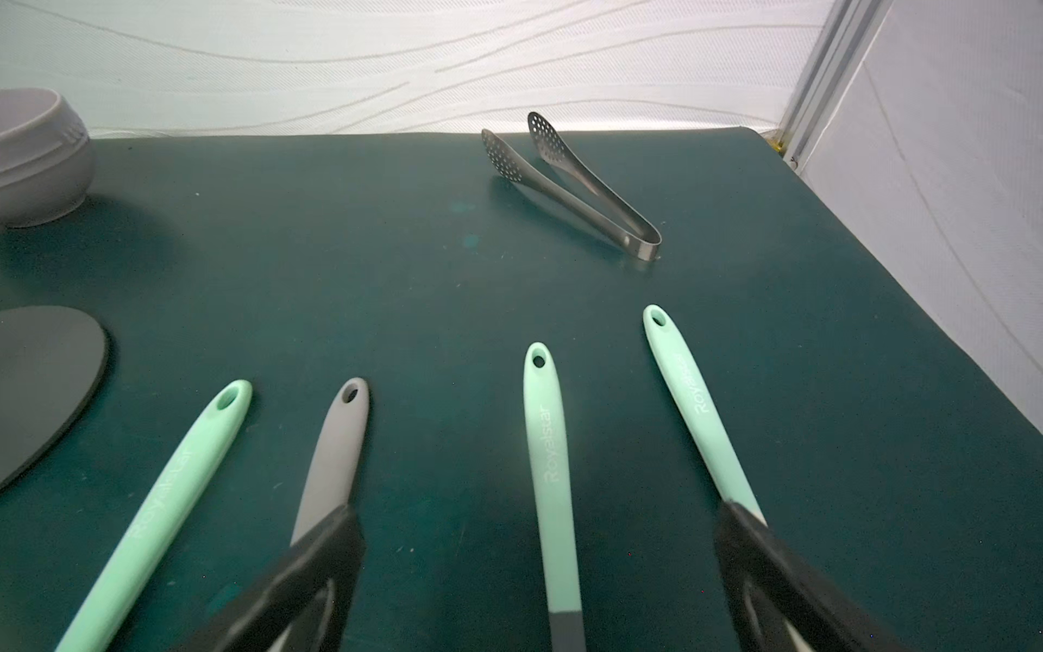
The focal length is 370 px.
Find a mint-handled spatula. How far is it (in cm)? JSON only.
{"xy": [197, 456], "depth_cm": 16.4}
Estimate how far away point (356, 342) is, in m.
0.218
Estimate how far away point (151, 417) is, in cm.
18.6
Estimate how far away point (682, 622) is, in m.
0.139
